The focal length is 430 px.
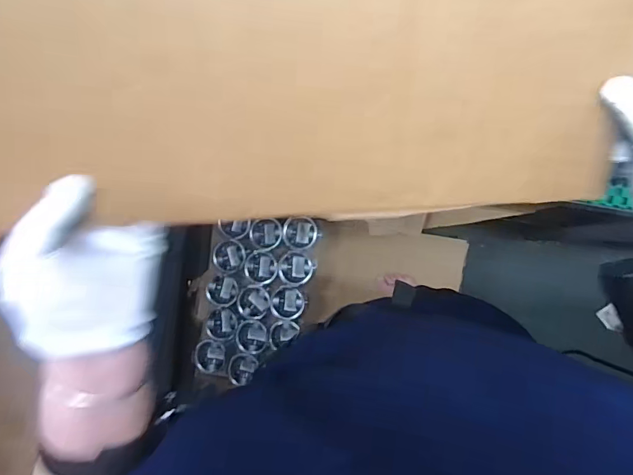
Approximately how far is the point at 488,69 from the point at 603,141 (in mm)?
108

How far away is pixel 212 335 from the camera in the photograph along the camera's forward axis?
1.415 meters

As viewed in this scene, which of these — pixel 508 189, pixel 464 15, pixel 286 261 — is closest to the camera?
pixel 464 15

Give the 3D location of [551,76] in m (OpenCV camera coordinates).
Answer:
(0.159, -0.108, 0.283)

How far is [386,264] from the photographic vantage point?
4.550 ft

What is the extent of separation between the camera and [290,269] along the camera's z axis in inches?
54.09

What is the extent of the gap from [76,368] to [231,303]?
3.668 feet

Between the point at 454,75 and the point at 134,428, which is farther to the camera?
the point at 134,428

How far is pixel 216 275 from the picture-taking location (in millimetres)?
1433

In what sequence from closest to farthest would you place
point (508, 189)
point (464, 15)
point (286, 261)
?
point (464, 15)
point (508, 189)
point (286, 261)

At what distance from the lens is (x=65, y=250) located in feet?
0.945

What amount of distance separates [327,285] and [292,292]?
116 mm

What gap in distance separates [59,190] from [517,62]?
306 mm

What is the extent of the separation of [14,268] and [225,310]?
3.805 feet

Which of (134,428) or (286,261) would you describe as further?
(286,261)

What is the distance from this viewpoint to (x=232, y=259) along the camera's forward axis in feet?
4.630

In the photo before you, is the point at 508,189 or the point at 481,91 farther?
the point at 508,189

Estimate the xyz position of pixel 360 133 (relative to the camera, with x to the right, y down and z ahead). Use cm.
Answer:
(3.1, -7.4, 30.4)

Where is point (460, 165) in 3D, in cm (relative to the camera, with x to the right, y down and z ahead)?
(10.7, -5.3, 31.5)

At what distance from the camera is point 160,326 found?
143.4cm

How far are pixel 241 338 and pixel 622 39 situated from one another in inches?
50.80

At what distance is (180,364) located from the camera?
150.2cm

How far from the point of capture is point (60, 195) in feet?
0.914
